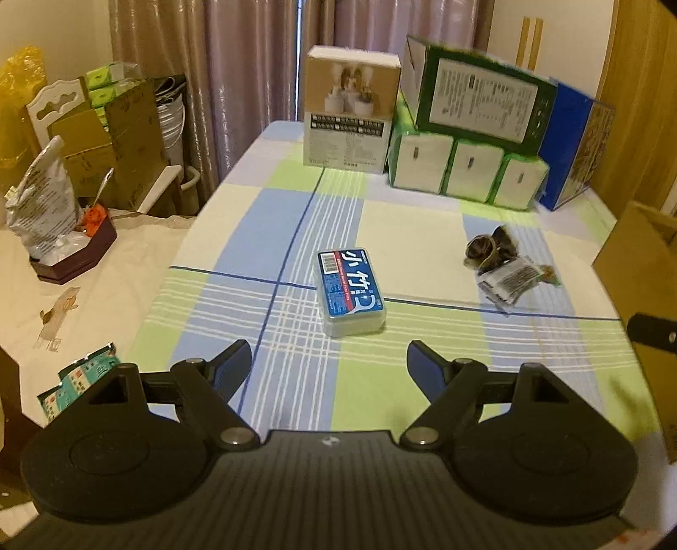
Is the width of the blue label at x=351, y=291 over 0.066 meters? no
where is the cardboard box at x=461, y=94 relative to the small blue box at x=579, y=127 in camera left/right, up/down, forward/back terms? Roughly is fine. left by 0.23 meters, up by 0.00 meters, back by 0.00 meters
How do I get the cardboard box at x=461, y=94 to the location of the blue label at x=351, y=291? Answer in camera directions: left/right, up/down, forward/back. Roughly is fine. left by 0.16 meters, down by 0.25 meters, back by 0.07 meters
